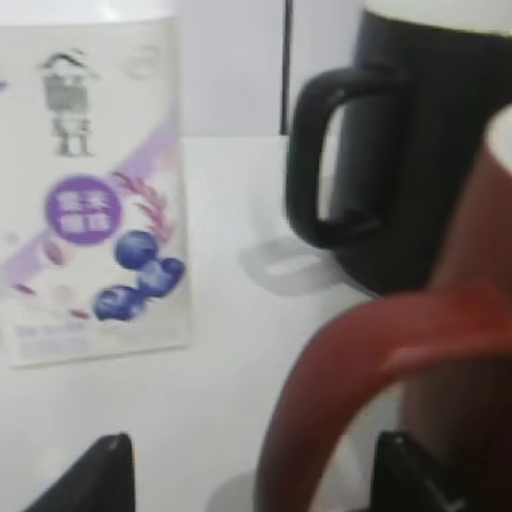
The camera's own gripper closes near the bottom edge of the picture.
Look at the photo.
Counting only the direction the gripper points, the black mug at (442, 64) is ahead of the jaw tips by 9.8 centimetres.
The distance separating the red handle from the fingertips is 4.4 centimetres.
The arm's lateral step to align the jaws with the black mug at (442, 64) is 5.4 centimetres right.
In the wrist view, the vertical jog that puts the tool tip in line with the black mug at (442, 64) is 7.0 centimetres up.
